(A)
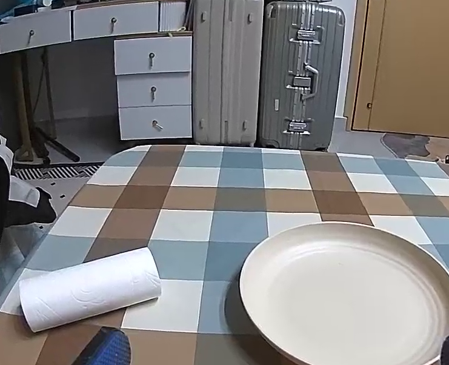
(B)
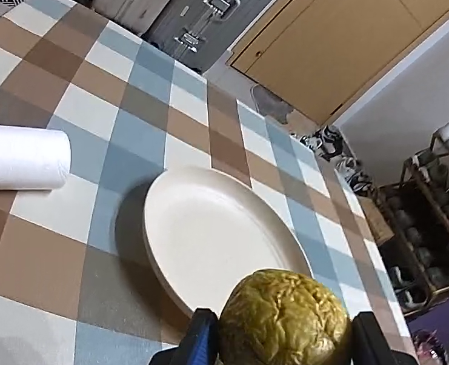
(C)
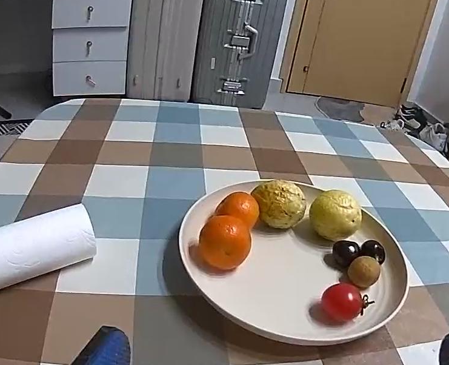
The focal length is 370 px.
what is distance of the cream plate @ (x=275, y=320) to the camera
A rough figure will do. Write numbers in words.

Thirty centimetres

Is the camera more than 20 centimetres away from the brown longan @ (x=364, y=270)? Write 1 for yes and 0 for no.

1

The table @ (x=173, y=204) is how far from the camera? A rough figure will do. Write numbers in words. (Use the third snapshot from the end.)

Fifty-five centimetres

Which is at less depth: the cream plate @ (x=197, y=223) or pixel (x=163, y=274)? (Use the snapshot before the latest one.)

Pixel (x=163, y=274)

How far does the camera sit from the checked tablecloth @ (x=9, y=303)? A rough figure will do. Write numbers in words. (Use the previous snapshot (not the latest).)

Twenty-three centimetres

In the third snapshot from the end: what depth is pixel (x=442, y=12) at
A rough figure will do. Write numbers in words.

Two hundred twenty-one centimetres

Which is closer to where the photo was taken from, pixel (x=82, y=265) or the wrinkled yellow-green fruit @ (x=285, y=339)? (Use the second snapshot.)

The wrinkled yellow-green fruit @ (x=285, y=339)

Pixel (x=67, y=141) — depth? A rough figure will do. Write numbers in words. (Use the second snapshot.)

Thirty-one centimetres

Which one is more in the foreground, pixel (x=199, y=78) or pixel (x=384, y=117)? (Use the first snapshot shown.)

Pixel (x=199, y=78)

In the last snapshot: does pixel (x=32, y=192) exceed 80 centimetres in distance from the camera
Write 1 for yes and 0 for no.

0

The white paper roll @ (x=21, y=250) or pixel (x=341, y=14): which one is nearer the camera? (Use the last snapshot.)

The white paper roll @ (x=21, y=250)

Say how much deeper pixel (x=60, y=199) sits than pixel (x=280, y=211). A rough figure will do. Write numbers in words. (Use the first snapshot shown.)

One hundred twenty-three centimetres

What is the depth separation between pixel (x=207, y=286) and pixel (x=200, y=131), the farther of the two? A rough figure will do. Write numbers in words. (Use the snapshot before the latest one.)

Twenty-one centimetres

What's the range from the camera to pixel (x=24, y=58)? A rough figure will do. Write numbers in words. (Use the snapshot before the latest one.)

Forty-one centimetres

